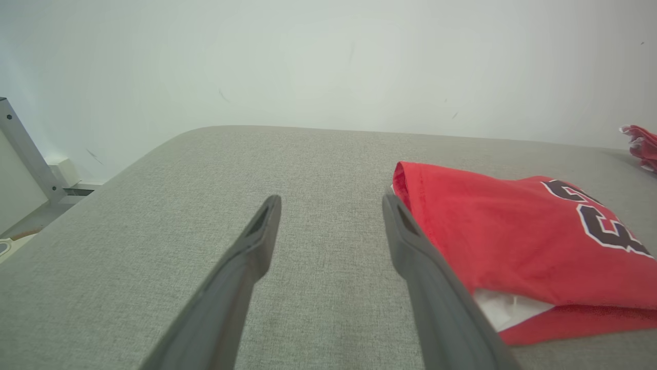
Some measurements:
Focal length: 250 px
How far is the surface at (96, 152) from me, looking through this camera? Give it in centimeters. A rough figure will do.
approx. 72 centimetres
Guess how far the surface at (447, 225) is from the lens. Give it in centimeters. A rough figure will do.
approx. 21 centimetres
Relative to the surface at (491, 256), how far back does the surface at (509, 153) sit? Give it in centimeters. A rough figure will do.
approx. 22 centimetres
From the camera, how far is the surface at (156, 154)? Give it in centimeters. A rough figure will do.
approx. 40 centimetres
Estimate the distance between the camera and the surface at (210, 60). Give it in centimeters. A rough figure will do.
approx. 58 centimetres
